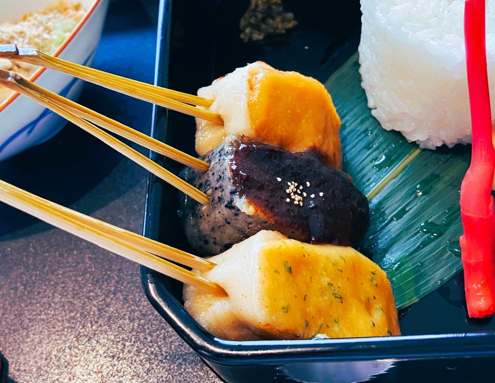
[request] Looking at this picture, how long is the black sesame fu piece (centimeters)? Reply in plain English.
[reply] It's about 4.1 cm long.
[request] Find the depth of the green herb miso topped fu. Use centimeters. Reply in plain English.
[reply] I'd estimate 15.4 cm.
